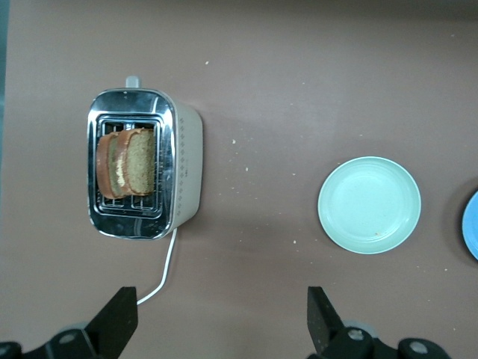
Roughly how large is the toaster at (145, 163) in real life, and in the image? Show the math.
Physical size ≈ 24.5 cm
Endpoints: (145, 88), (145, 239)
Size in the image = 239 - 88 = 151 px
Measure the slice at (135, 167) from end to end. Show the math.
Physical size ≈ 10.2 cm
Endpoints: (135, 129), (135, 194)
Size in the image = 194 - 129 = 65 px
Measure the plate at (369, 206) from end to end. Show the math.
Physical size ≈ 20.0 cm
Endpoints: (318, 205), (420, 205)
Size in the image = 420 - 318 = 102 px
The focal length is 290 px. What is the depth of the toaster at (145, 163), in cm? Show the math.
Depth = focal length * physical size / size in the image = 290 * 24.5 / 151 = 47.1 cm
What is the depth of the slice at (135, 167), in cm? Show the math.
Depth = focal length * physical size / size in the image = 290 * 10.2 / 65 = 45.5 cm
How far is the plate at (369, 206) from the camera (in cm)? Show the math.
Depth = focal length * physical size / size in the image = 290 * 20.0 / 102 = 56.9 cm
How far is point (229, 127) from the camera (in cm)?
62.6
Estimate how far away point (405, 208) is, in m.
0.583
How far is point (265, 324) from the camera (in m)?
0.656
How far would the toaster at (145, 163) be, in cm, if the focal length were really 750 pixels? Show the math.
Depth = focal length * physical size / size in the image = 750 * 24.5 / 151 = 121.7 cm
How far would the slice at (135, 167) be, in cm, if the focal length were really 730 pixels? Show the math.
Depth = focal length * physical size / size in the image = 730 * 10.2 / 65 = 114.6 cm
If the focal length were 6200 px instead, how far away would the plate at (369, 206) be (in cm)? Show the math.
Depth = focal length * physical size / size in the image = 6200 * 20.0 / 102 = 1215.7 cm
